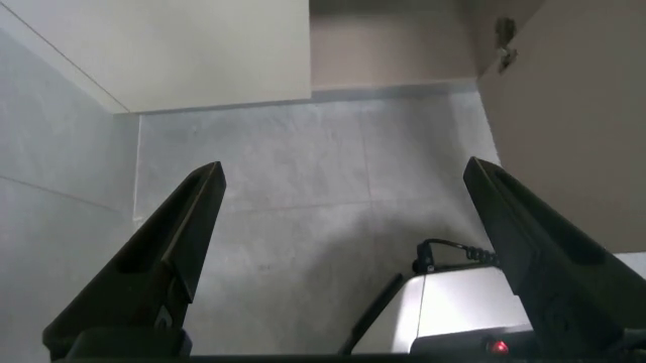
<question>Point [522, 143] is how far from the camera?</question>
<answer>Approximately 63.2 cm</answer>
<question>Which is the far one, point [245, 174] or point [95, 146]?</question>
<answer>Point [245, 174]</answer>
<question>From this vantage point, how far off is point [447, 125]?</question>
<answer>Approximately 83.6 cm</answer>
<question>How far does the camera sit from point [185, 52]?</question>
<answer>Approximately 53.9 cm</answer>
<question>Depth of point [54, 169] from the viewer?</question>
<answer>Approximately 53.3 cm</answer>
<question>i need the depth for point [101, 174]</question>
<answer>Approximately 65.1 cm</answer>
